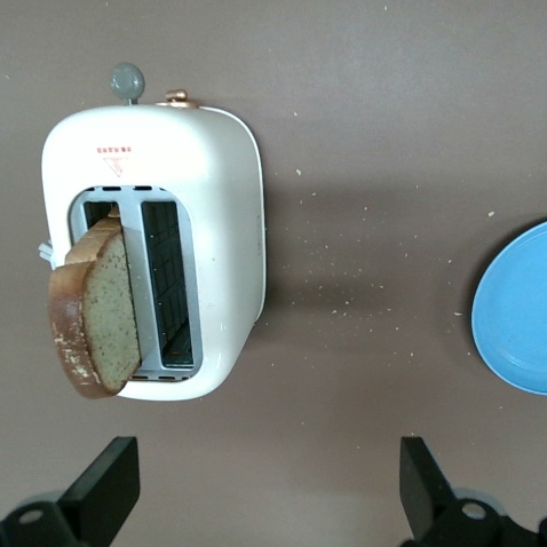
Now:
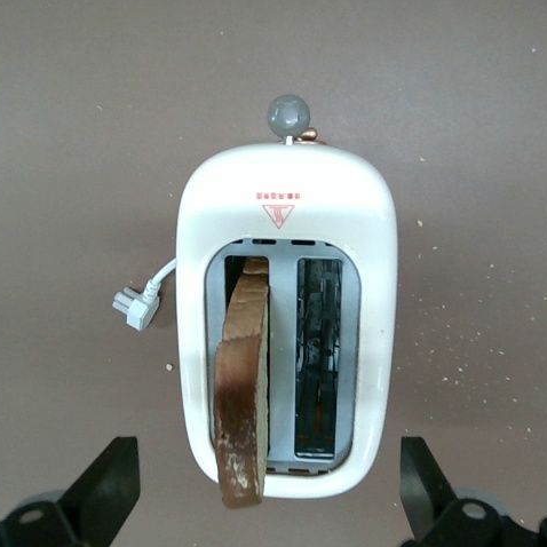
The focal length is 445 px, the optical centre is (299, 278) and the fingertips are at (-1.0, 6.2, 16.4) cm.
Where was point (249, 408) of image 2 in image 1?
[75, 314]
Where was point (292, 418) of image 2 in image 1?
[156, 335]
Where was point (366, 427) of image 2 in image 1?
[213, 340]
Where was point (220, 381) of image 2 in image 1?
[52, 294]
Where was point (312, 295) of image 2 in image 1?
[163, 233]
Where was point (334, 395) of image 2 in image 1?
[187, 315]
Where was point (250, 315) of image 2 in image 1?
[89, 246]
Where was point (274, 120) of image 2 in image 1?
[113, 86]
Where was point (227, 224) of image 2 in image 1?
[78, 175]
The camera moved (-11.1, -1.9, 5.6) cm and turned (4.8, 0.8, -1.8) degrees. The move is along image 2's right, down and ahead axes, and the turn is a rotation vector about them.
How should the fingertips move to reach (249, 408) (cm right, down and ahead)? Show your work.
Match in image 1: (75, 314)
Lens distortion: small
Corrected for the turn = (75, 314) rotated by (-4.8, -0.8, 1.8) degrees = (63, 345)
Disparity in x = 63 − 249 = -186 px
Pixels from centre = 63 − 299 = -236 px
Depth = (focal length × move right − pixels from centre × move ahead) ÷ disparity = (445 × (-11.1) − (-236) × 5.6) ÷ (-186) = (-4939.5 − (-1321.6)) ÷ (-186) = -3617.9 ÷ (-186) = 19.5 cm
Right of the camera = (x − centre x) × depth ÷ focal length = (249 − 299) × 19.5 ÷ 445 = -2.2 cm
Down from the camera = (y − centre y) × depth ÷ focal length = (408 − 278) × 19.5 ÷ 445 = 5.7 cm
From the fingertips = (right, down, depth) − fingertips = (-2.2, 5.7, 19.5) − (-1.0, 6.2, 16.4) = (-1.2, -0.5, 3.1) cm
Would the fingertips close on that exact spot? no
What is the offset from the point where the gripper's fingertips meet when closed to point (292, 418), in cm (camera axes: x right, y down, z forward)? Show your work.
Match in image 1: (156, 335)
Lens distortion: small
Corrected for the turn = (156, 335) rotated by (-4.8, -0.8, 1.8) degrees = (145, 369)
Disparity in x = 145 − 292 = -147 px
Pixels from centre = 145 − 299 = -154 px
Depth = (focal length × move right − pixels from centre × move ahead) ÷ disparity = (445 × (-11.1) − (-154) × 5.6) ÷ (-147) = (-4939.5 − (-862.4)) ÷ (-147) = -4077.1 ÷ (-147) = 27.7 cm
Right of the camera = (x − centre x) × depth ÷ focal length = (292 − 299) × 27.7 ÷ 445 = -0.4 cm
Down from the camera = (y − centre y) × depth ÷ focal length = (418 − 278) × 27.7 ÷ 445 = 8.7 cm
From the fingertips = (right, down, depth) − fingertips = (-0.4, 8.7, 27.7) − (-1.0, 6.2, 16.4) = (0.6, 2.5, 11.3) cm
Would the fingertips close on that exact spot? no
